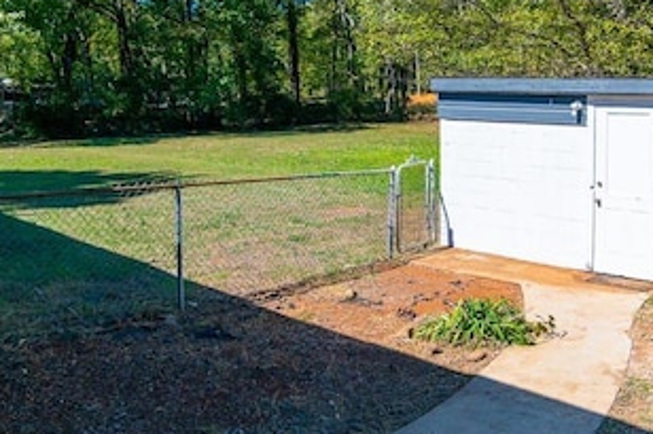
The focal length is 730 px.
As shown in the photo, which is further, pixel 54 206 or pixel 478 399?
pixel 54 206

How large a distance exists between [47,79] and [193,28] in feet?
20.4

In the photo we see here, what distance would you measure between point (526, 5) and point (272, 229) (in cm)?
573

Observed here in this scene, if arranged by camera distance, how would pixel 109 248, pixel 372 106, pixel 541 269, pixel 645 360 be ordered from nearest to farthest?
pixel 645 360, pixel 541 269, pixel 109 248, pixel 372 106

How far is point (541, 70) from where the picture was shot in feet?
39.6

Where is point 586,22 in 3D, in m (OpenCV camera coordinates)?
(4.07, -3.07, 10.79)

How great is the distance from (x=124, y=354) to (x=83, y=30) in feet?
95.5

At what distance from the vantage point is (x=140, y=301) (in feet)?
23.9

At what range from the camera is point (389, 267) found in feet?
27.5

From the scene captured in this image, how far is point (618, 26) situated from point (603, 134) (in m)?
3.77

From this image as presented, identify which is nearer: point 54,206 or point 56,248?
point 56,248

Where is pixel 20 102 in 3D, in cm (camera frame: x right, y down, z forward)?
(-1150, -445, 2975)

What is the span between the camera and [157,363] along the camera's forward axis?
5.62m

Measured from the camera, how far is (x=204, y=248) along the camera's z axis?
9568 millimetres

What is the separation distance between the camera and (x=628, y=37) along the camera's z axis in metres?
10.5

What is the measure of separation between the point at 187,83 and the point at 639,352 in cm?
2945

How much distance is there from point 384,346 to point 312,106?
1235 inches

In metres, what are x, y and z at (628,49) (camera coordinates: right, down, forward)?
(4.61, -2.56, 10.43)

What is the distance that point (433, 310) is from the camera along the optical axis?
21.9 feet

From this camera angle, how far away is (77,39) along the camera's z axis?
32.3 metres

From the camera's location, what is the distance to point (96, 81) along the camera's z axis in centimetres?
3086

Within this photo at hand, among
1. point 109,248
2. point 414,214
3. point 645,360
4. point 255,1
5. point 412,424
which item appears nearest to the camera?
point 412,424
